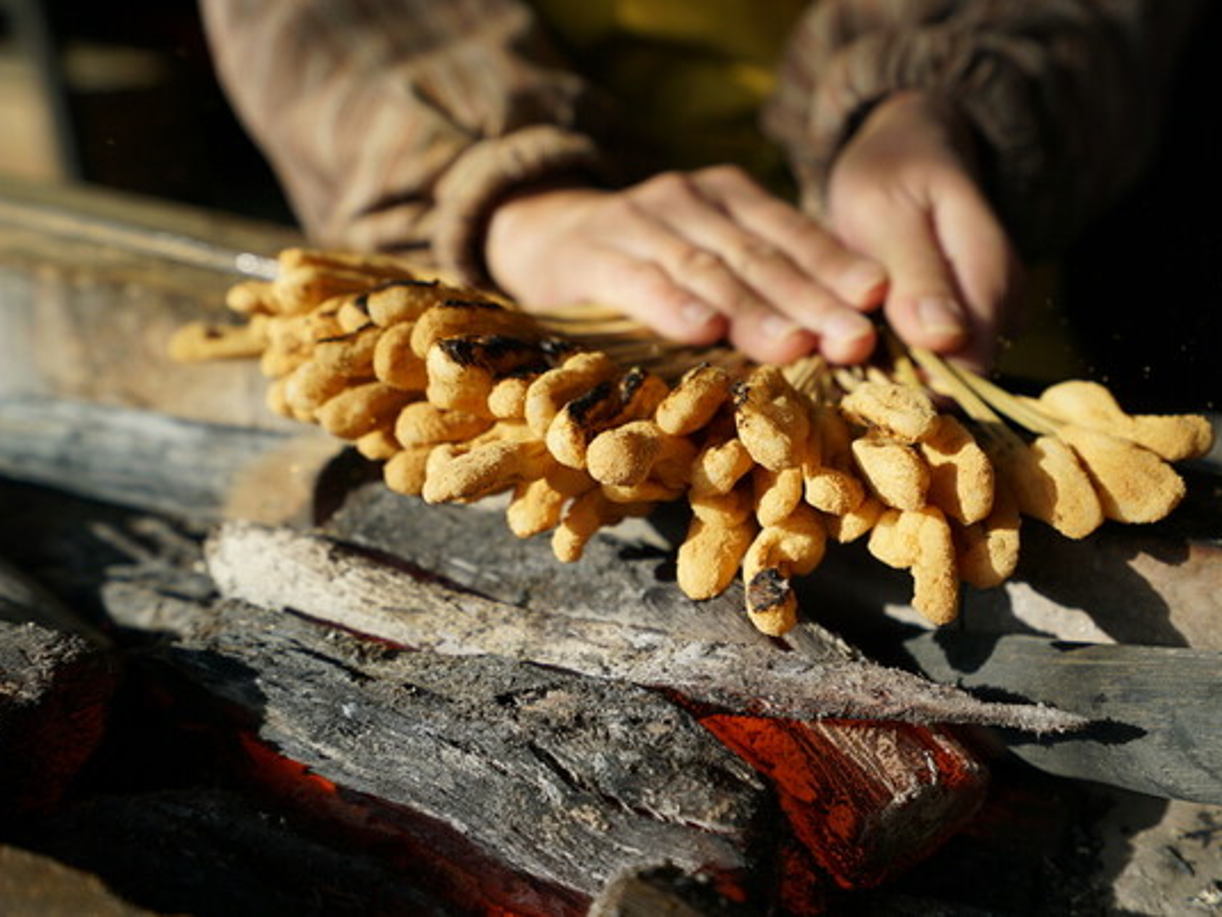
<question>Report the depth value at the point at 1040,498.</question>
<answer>approx. 52.7 centimeters</answer>
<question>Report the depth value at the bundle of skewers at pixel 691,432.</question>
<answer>approx. 52.9 centimeters</answer>
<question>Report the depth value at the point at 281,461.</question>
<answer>approx. 72.2 centimeters</answer>
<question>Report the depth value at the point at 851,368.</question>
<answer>approx. 62.8 centimeters</answer>
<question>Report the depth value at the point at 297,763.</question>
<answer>approx. 55.2 centimeters</answer>
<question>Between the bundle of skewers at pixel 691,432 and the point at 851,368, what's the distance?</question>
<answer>approx. 12.3 centimeters</answer>
